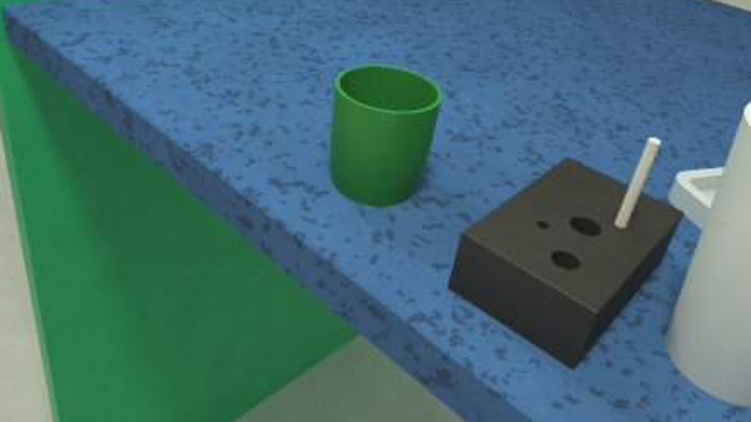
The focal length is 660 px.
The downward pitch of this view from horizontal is 36 deg.
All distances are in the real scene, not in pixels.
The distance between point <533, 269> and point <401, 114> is 9.5 cm.
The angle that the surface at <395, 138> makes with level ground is 89 deg.
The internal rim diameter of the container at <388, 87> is 5.1 cm.
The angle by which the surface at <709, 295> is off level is 85 deg.
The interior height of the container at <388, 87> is 5.3 cm.
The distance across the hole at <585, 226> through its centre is 1.4 cm.
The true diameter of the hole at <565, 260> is 1.2 cm.
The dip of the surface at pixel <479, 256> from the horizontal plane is 89 deg.
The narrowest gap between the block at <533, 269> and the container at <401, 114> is 5.1 cm.
